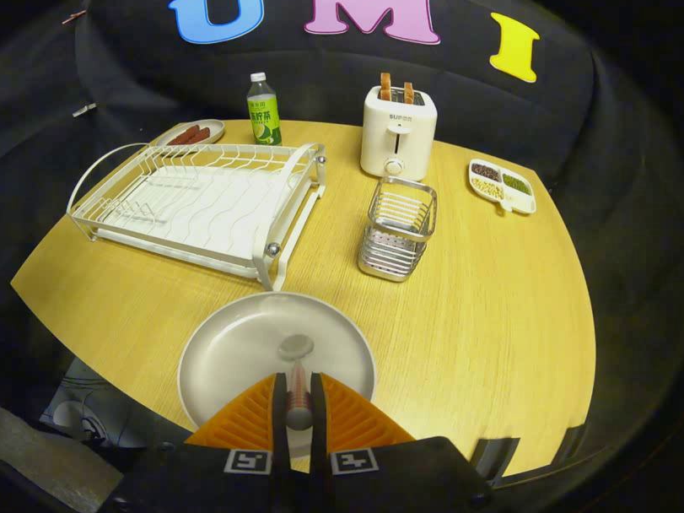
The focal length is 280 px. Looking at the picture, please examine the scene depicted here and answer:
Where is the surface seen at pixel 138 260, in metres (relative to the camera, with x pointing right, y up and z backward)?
(-0.321, -0.004, -0.355)

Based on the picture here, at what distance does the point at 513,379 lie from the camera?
256 mm

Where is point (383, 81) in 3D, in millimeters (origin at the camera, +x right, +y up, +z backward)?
(89, 364, -403)

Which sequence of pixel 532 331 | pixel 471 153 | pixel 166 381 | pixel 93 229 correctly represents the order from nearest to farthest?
pixel 166 381 < pixel 532 331 < pixel 93 229 < pixel 471 153

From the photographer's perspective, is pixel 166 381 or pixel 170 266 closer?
pixel 166 381

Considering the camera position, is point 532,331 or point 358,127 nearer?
point 532,331

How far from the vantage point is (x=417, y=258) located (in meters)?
0.327

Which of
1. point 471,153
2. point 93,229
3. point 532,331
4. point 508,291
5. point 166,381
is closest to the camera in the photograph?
point 166,381

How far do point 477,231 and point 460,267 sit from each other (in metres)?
0.105

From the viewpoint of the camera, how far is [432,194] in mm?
326

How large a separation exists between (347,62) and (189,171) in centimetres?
53.2

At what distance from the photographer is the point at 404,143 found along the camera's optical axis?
42.0 cm

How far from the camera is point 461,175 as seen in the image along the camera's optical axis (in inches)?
21.24

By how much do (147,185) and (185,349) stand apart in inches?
18.11

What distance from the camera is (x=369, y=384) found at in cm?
23.0

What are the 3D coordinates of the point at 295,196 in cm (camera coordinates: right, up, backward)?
(-6.1, 9.5, -36.5)

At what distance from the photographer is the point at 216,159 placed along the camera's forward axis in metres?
0.534

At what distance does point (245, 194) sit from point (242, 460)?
44.9 centimetres

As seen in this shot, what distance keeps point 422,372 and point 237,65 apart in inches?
36.54

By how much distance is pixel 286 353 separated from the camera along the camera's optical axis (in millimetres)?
261

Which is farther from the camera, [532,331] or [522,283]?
[522,283]

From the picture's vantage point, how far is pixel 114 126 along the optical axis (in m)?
0.648

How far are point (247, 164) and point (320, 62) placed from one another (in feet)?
1.418
